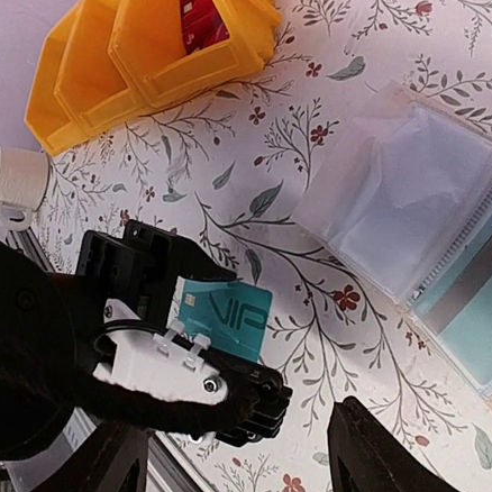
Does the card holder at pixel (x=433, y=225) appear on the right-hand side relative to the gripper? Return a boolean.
True
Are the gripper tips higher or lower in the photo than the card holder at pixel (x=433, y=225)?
Lower
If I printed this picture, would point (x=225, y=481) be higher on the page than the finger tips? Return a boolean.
False
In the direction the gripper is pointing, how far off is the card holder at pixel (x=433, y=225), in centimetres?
9.9cm
